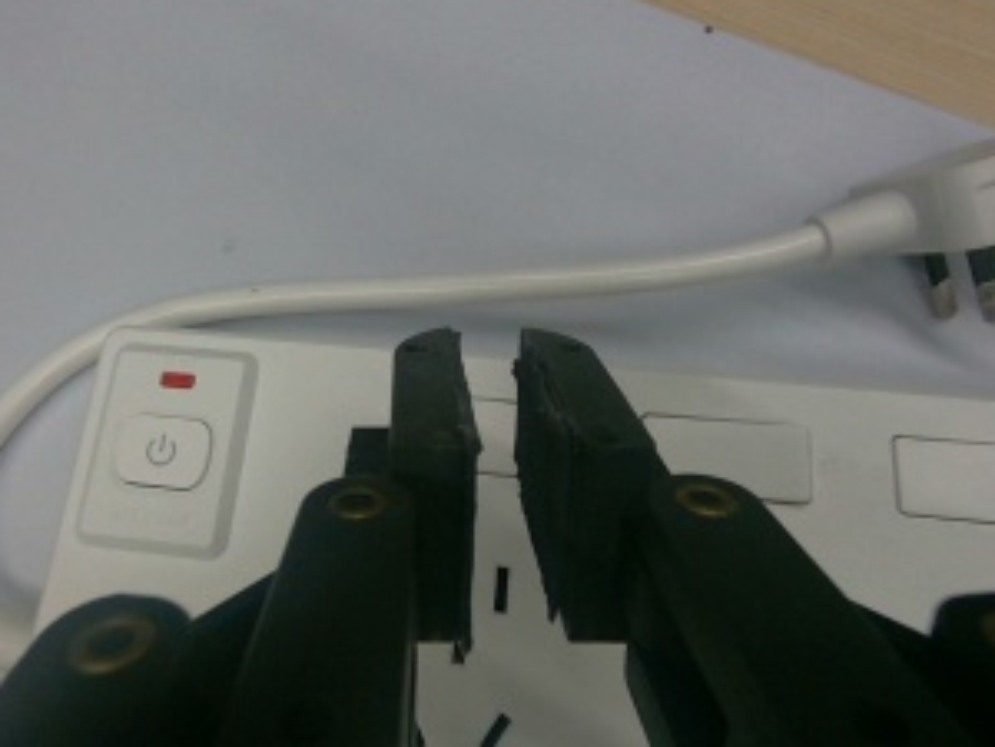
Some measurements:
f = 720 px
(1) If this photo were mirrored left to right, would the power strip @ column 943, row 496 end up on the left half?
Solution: yes
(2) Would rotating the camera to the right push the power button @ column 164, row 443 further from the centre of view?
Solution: yes
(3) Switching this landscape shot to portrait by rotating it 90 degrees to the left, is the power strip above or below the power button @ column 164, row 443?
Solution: above
